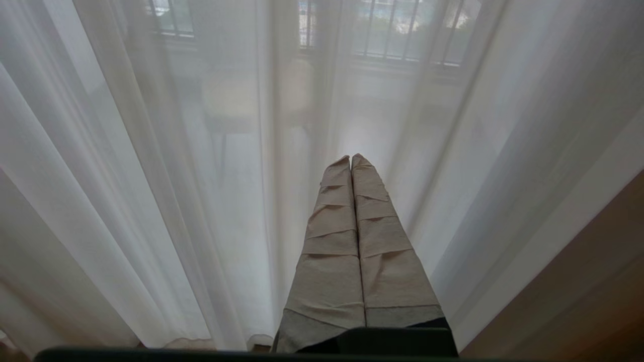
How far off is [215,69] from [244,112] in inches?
2.93

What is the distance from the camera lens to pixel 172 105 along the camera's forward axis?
0.503 metres

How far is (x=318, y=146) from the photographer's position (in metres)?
0.536

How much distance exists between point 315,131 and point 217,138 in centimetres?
16.3

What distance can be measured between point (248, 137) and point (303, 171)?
0.109 metres

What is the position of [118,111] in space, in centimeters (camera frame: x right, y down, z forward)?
(-32.7, -11.4, 51.2)

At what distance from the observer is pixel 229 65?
1.532 ft

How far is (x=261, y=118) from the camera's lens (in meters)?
0.512

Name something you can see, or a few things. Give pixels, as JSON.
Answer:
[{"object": "curtains", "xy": [126, 175]}]

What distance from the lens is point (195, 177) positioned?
1.930 ft

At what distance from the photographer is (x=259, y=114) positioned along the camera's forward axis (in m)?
0.508

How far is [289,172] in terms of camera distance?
568mm

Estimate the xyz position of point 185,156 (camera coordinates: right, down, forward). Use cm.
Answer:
(-24.0, -4.6, 56.1)

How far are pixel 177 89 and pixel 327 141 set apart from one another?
9.53 inches

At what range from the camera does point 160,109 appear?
50.9cm
